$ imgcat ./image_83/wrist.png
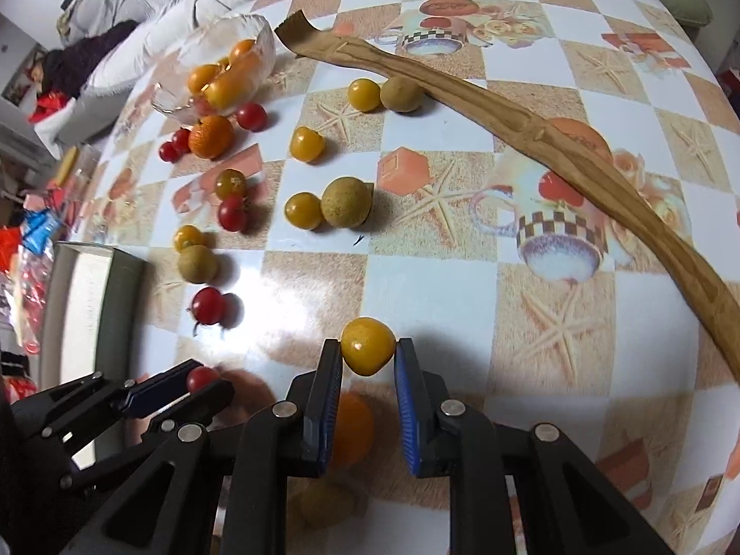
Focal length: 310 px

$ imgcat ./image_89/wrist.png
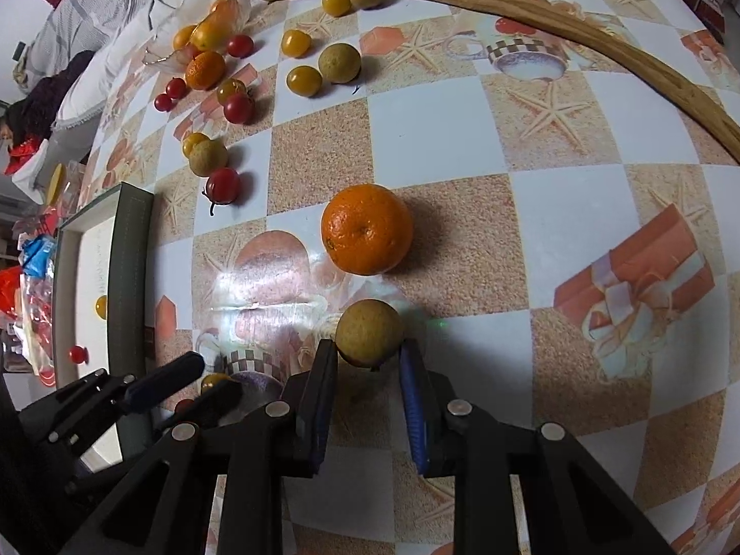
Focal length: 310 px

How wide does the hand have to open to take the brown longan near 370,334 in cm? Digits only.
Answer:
2.5
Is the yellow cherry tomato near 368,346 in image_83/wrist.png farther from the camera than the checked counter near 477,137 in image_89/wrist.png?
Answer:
no
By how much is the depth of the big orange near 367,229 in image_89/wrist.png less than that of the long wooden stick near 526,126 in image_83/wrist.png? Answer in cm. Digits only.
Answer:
2.5
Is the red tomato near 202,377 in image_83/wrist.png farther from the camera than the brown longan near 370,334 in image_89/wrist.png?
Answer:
yes
